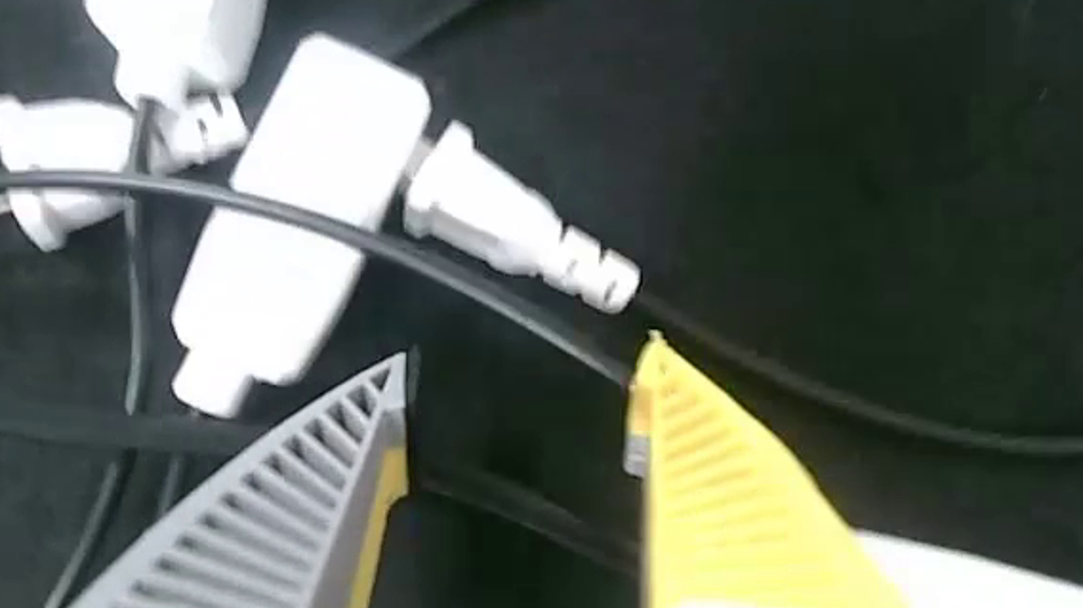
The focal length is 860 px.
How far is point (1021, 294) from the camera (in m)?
0.15
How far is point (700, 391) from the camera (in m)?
0.12
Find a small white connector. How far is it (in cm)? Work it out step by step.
Pixel: (464, 201)
Opposite edges: (418, 164), (589, 304)
Size in the image = √((589 - 418)² + (304 - 164)²) = 221 px
Physical size ≈ 3.7 cm
Depth = focal length × physical size / size in the image = 860 × 3.7 / 221 = 14.4 cm
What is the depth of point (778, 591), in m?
0.08
